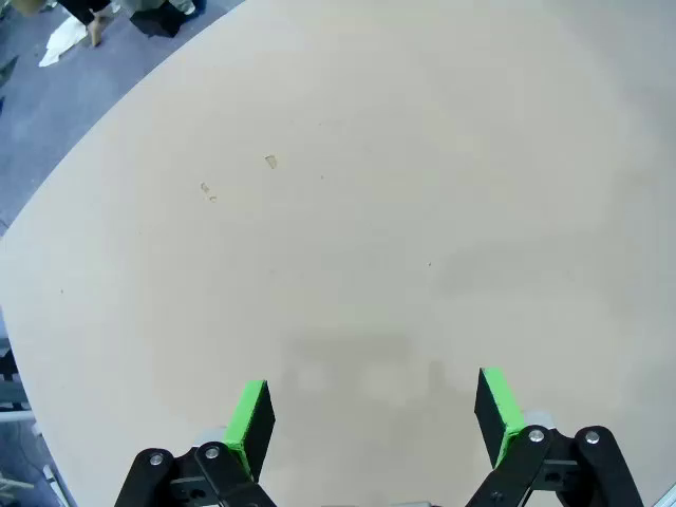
Let me know the depth of point (477,44). Answer in m.
Answer: Roughly 0.258 m
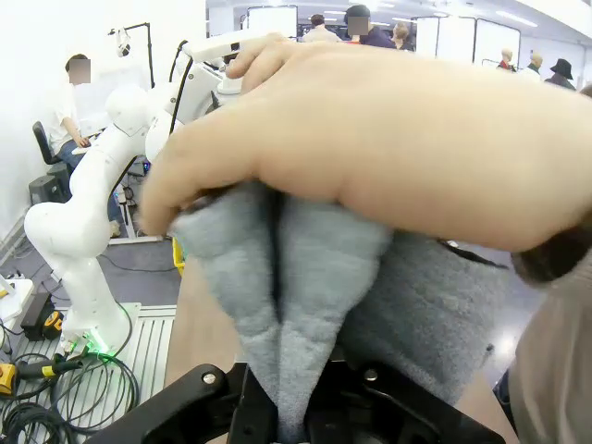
Let me know the depth of point (168,250). Answer in m.
Answer: Roughly 2.425 m
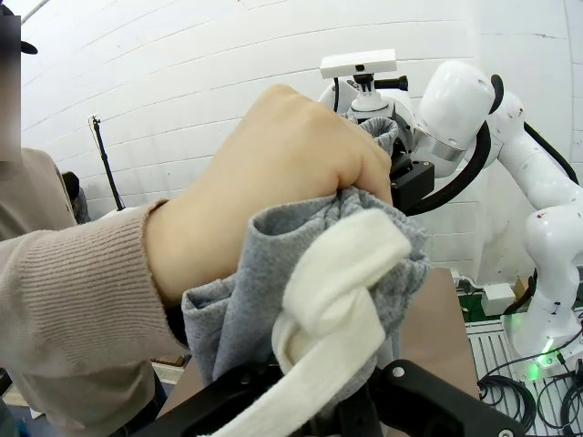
Let me know the depth of point (324,38). Answer in m.
Answer: Roughly 1.389 m
